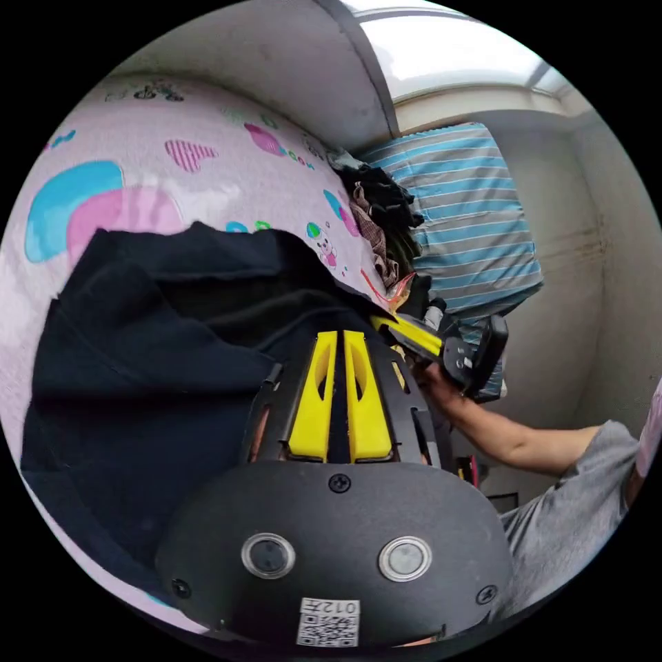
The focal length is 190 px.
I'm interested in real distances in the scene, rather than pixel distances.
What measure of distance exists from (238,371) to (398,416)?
0.623 feet

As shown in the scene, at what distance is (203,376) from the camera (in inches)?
6.70

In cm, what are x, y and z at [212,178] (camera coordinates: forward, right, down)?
(23.7, -21.8, -28.1)

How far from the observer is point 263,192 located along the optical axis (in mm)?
348

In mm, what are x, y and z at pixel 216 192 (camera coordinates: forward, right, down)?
(244, -204, -249)

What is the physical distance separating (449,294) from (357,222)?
36.67 inches

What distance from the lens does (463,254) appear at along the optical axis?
116.2cm

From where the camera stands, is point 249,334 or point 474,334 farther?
point 474,334

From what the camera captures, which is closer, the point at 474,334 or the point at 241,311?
the point at 241,311

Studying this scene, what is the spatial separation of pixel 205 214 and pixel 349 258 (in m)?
0.522

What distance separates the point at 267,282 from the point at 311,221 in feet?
1.151

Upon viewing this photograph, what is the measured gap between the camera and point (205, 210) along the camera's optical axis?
0.734 feet

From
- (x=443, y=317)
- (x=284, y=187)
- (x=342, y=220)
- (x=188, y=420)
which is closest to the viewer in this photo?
(x=188, y=420)

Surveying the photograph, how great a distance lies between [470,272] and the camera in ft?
3.925

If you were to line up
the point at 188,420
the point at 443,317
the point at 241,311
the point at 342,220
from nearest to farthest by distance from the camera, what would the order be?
1. the point at 188,420
2. the point at 241,311
3. the point at 342,220
4. the point at 443,317

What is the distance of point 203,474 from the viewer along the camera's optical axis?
136 millimetres

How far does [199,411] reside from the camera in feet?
0.527

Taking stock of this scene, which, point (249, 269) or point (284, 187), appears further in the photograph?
point (284, 187)

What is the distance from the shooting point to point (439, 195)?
3.447 feet

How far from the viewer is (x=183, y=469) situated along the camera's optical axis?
123 millimetres

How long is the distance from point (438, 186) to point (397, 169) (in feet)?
1.073

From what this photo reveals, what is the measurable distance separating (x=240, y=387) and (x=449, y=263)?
1516mm

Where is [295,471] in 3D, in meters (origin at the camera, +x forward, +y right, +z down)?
(0.049, -0.012, 0.040)
